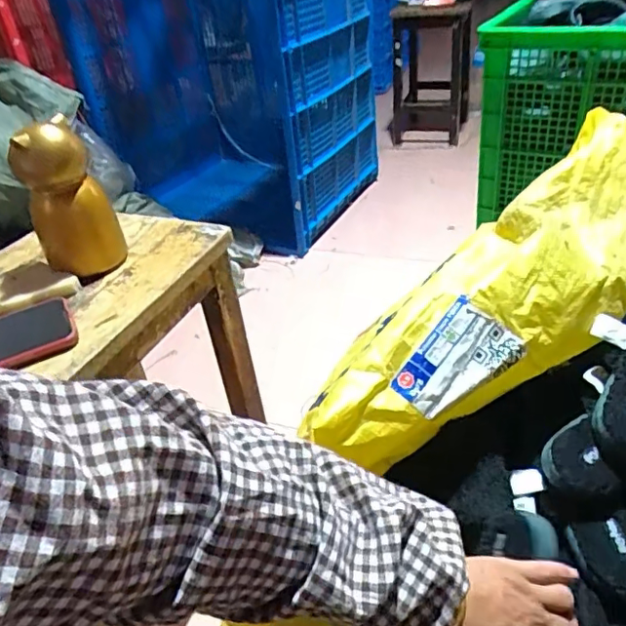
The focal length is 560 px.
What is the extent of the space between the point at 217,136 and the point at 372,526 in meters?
2.00

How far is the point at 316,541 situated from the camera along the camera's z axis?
33.4 cm

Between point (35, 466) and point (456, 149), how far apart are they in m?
1.97

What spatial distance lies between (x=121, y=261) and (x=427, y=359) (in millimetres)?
347

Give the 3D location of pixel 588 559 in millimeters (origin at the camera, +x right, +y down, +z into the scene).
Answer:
(277, 247, 568)

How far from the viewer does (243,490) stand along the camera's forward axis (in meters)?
0.30

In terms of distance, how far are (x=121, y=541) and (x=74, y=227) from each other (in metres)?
0.42

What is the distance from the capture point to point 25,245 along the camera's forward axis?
67.6cm

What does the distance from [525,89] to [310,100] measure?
58.5 centimetres

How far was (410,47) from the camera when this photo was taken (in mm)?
2140

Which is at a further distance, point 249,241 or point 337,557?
point 249,241

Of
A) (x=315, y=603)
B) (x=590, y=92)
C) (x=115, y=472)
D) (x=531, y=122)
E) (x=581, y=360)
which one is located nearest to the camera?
(x=115, y=472)

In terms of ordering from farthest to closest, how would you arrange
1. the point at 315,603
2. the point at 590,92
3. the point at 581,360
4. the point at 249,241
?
the point at 249,241 → the point at 590,92 → the point at 581,360 → the point at 315,603

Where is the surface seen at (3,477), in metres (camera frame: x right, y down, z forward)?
(-0.116, 0.061, 0.213)

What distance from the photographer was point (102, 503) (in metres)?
0.24

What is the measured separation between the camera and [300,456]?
361 mm

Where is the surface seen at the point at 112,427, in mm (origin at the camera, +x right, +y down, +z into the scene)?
(-93, 53, 262)

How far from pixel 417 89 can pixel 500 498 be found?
2134 millimetres

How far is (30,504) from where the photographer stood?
0.21m

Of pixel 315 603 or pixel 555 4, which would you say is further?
pixel 555 4

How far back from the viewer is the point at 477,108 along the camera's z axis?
7.833 ft

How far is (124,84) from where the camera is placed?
1.72 metres

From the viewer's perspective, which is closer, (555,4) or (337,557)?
(337,557)
